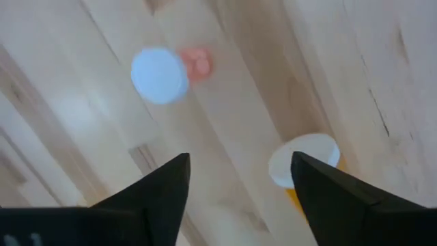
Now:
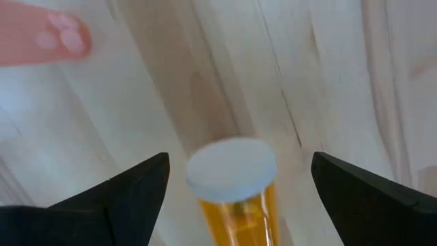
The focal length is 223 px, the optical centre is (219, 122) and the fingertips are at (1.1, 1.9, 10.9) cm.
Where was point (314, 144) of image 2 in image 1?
[402, 133]
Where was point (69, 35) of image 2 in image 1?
[201, 62]
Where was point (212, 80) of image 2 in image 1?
[305, 81]
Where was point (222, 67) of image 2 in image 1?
[314, 70]
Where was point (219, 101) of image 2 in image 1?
[311, 99]
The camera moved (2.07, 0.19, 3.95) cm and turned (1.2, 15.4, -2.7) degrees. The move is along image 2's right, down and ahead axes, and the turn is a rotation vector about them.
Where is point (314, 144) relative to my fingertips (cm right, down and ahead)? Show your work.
Same point in image 1: (402, 133)
Lens distortion: small
Without the rotation = (402, 133) rotated by (-1.2, -15.4, 2.7) degrees = (318, 142)
Disparity in x = 318 - 314 = 4 px, too small to triangulate
Depth ≈ 13.0 cm
Right of the camera = (x - centre x) × depth / focal length = (314 - 219) × 13.0 / 223 = 5.5 cm
Down from the camera = (y - centre y) × depth / focal length = (144 - 122) × 13.0 / 223 = 1.3 cm
From the fingertips = (right, down, depth) - fingertips = (5.5, 1.3, 13.0) - (1.1, 1.9, 10.9) = (4.4, -0.6, 2.1) cm
Would the fingertips close on that exact spot? no
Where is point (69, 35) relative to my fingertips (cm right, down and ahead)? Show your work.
Same point in image 1: (201, 62)
Lens distortion: small
Without the rotation = (201, 62) rotated by (-1.2, -15.4, 2.7) degrees = (141, 61)
Disparity in x = 141 - 69 = 72 px
Pixels from centre = 141 - 219 = -78 px
Depth = (focal length × move right - pixels from centre × move ahead) / disparity = (223 × 2.07 - (-78) × 3.95) / 72 = (461.61 - (-308.1)) / 72 = 769.71 / 72 = 10.7 cm
Right of the camera ≈ -7.3 cm
Down from the camera ≈ -4.3 cm
From the fingertips = (right, down, depth) - fingertips = (-7.3, -4.3, 10.7) - (1.1, 1.9, 10.9) = (-8.4, -6.2, -0.2) cm
Would the fingertips close on that exact spot? no
